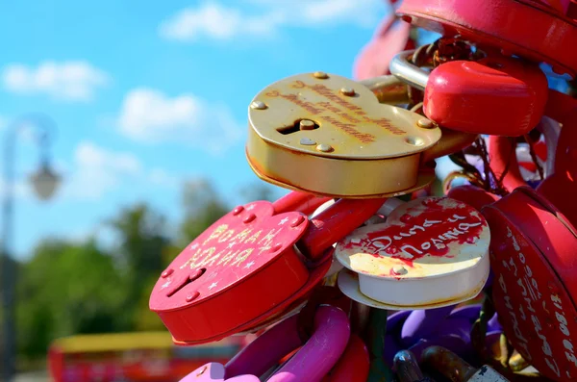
<question>In three-dimensional space, how far apart are the love lock seen at (253,266) and the gold heart-shaped padlock seen at (342,140), in cm?</question>
<answer>6.1cm</answer>
<question>Give the true size of the love lock seen at (253,266) along its longest axis. Use cm.</question>
<answer>9.7cm</answer>
<question>The love lock seen at (253,266) is how far from the camera, in cm?</question>
<answer>46.7cm</answer>
